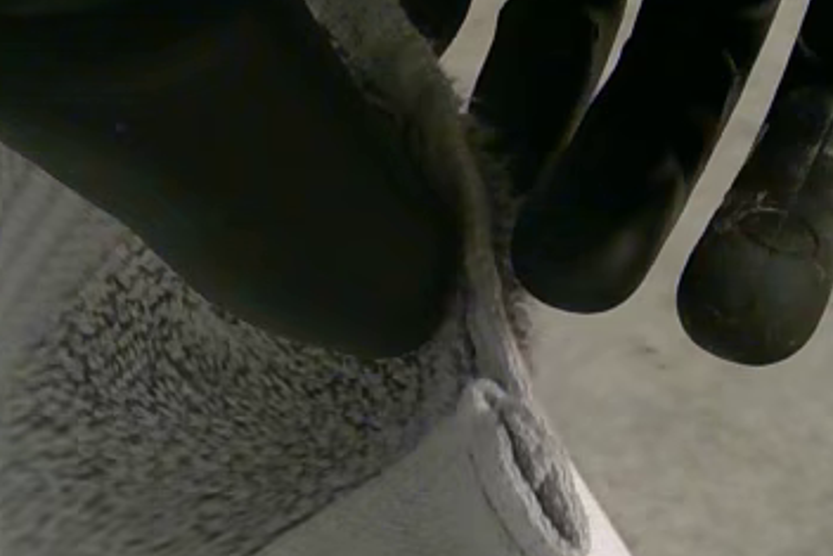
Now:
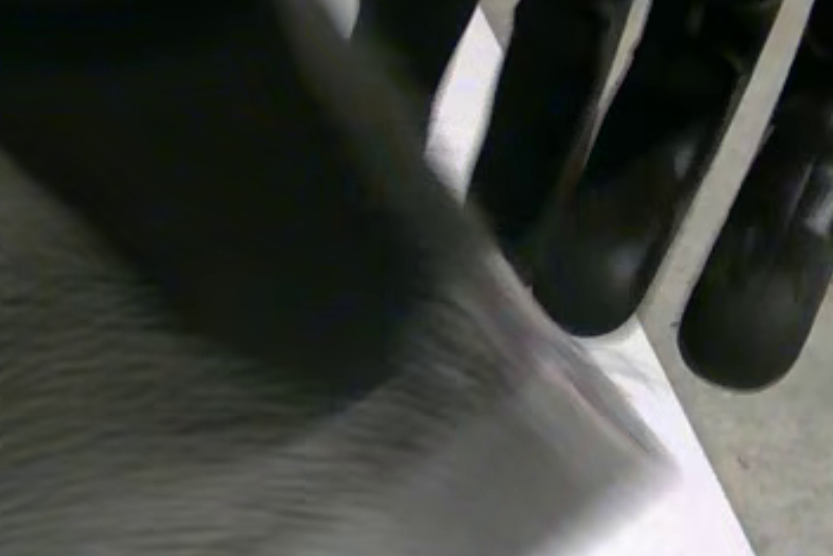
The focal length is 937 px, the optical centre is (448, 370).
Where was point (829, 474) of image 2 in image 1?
[670, 485]
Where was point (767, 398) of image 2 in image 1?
[620, 435]
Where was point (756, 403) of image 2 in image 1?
[613, 439]
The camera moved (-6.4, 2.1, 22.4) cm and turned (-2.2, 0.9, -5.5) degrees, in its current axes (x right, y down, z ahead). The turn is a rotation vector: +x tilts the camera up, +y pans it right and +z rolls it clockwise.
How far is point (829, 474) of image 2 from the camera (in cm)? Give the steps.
Match in image 1: (670, 485)
Lens distortion: small
With the camera's turn undone = (670, 485) rotated by (2.2, -0.9, 5.5) degrees = (643, 468)
Parallax in x = 643 - 829 = -186 px
Pixels from centre = 643 - 448 = 195 px
Depth = (focal length * move right - pixels from centre * move ahead) / parallax = (937 * (-6.4) - 195 * 22.4) / (-186) = (-5996.8 - 4368) / (-186) = -10364.8 / (-186) = 55.7 cm
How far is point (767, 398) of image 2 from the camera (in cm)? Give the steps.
Match in image 1: (620, 435)
Lens distortion: small
With the camera's turn undone = (620, 435) rotated by (2.2, -0.9, 5.5) degrees = (599, 414)
Parallax in x = 599 - 767 = -168 px
Pixels from centre = 599 - 448 = 151 px
Depth = (focal length * move right - pixels from centre * move ahead) / parallax = (937 * (-6.4) - 151 * 22.4) / (-168) = (-5996.8 - 3382.4) / (-168) = -9379.2 / (-168) = 55.8 cm
